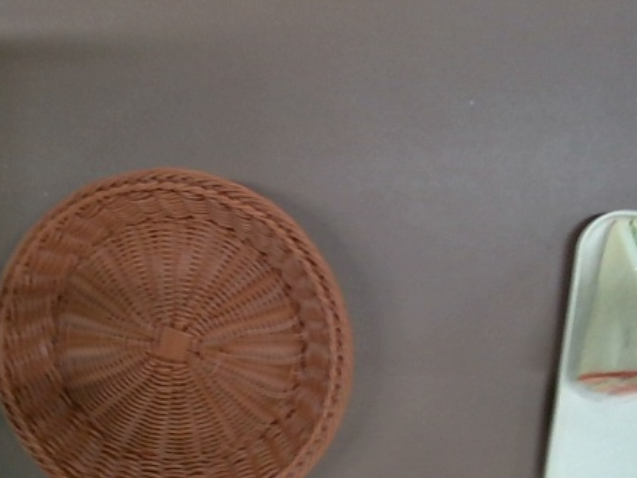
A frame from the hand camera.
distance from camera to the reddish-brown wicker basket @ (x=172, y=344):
478 mm
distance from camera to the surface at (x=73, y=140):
479 mm
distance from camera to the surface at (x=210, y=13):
480 mm
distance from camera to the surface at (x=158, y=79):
480 mm
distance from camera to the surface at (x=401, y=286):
496 mm
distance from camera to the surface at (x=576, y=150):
497 mm
